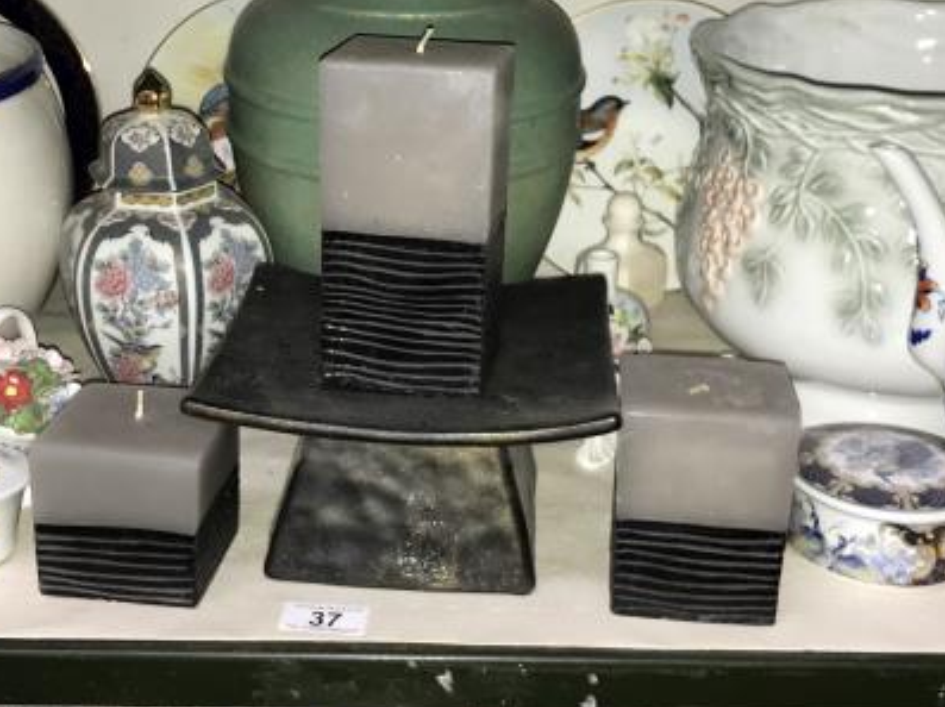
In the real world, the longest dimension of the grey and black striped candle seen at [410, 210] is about 152 mm.
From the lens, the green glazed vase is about 1064 mm away.
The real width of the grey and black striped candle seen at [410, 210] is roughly 76 mm.
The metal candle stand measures 191 mm across.
